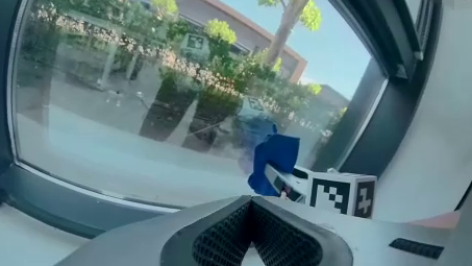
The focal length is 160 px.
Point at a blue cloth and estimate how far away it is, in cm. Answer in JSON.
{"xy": [275, 163], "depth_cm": 29.7}
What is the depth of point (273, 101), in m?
0.36
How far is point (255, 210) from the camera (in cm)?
9.5
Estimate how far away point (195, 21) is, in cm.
23.7
